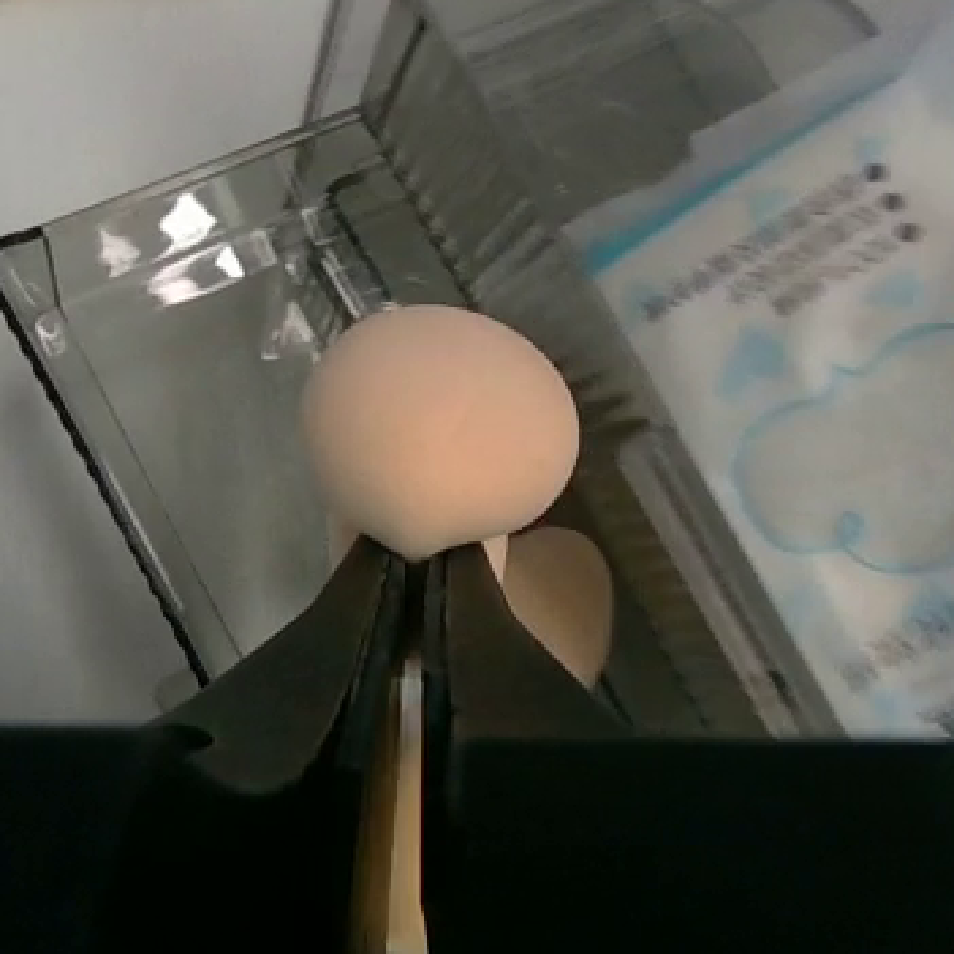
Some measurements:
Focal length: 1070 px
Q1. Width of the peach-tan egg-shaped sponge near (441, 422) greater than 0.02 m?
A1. Yes

